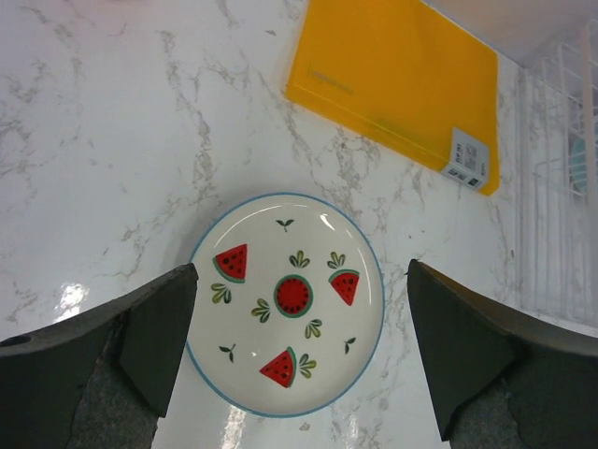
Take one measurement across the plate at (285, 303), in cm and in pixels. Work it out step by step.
True size ~ 20.3 cm
Edges: (281, 416), (292, 193)
Apparent size = sqrt((292 - 281)**2 + (416 - 193)**2) = 223 px
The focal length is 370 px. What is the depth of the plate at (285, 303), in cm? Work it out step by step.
Distance from the camera = focal length * true size / apparent size = 370 * 20.3 / 223 = 33.7 cm
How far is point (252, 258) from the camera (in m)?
0.348
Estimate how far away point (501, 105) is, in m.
0.555
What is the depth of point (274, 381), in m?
0.337
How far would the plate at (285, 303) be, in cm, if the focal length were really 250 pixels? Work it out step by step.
Distance from the camera = focal length * true size / apparent size = 250 * 20.3 / 223 = 22.8 cm
